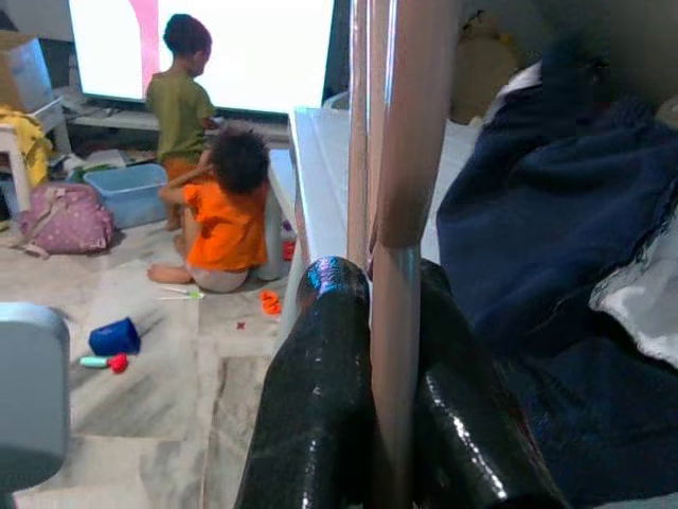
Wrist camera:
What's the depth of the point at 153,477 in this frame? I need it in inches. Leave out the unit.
36.0

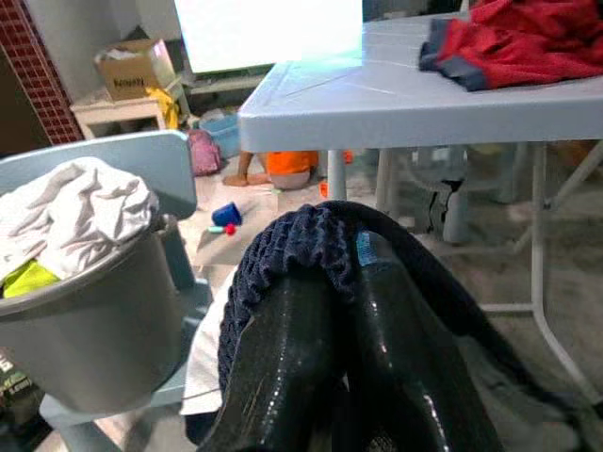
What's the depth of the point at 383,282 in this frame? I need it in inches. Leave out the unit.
2.6

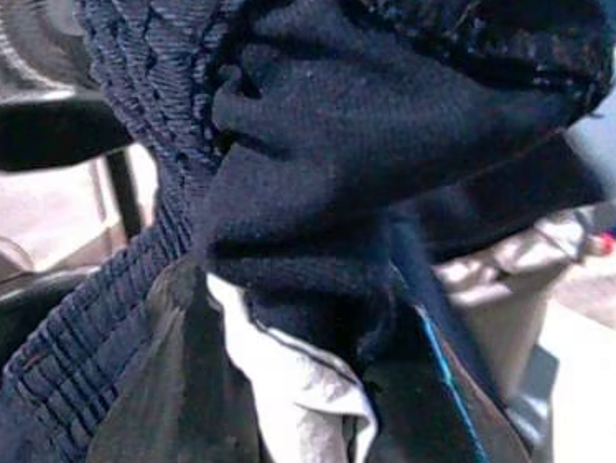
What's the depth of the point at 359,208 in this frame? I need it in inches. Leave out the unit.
2.5

